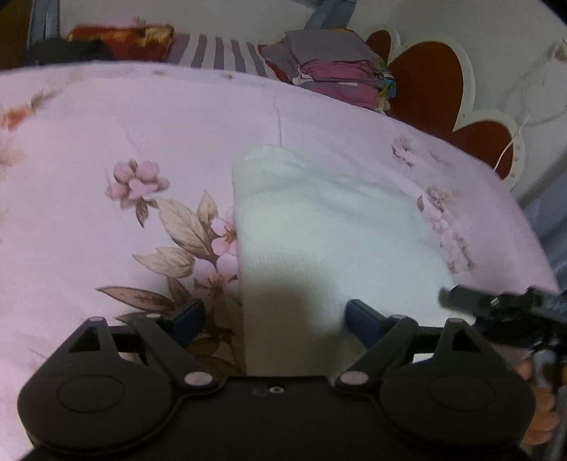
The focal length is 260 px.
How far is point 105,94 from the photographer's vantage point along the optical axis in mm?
224

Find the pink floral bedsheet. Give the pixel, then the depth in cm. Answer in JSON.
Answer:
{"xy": [124, 121], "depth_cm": 21.0}

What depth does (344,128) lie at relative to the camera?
0.353 meters

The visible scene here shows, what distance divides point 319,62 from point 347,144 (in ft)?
3.320

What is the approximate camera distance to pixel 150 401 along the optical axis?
0.048 meters

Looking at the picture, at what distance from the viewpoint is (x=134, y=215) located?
0.168 m

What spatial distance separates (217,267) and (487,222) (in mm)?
521

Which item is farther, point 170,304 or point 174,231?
point 174,231

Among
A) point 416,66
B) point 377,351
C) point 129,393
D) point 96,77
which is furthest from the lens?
point 416,66

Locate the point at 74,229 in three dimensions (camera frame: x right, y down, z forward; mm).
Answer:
(-134, -8, 138)

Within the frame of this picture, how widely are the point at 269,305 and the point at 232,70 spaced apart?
1164 millimetres

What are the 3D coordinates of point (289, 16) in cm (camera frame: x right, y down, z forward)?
(9.0, -144.1, 122.7)

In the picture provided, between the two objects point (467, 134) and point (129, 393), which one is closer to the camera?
point (129, 393)

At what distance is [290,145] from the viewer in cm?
27.6

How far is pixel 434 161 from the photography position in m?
0.440

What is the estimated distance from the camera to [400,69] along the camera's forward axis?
3.781 ft

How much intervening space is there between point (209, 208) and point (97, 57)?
0.915 meters

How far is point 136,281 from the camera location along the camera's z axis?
14.6cm
